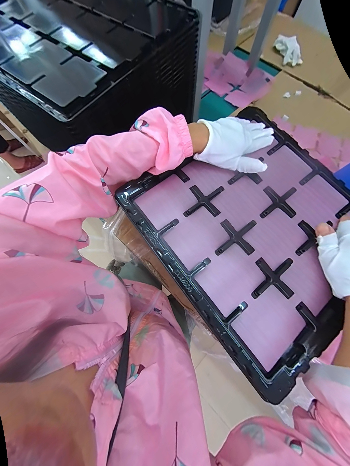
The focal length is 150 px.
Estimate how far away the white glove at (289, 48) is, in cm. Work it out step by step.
Edge pixels: (291, 36), (292, 66)
True span: about 12.3 cm
Span in the image = sqrt((292 - 291)^2 + (66 - 36)^2) = 30 px
Distance from the camera = focal length * true span / span in the image = 150 * 12.3 / 30 = 61.5 cm
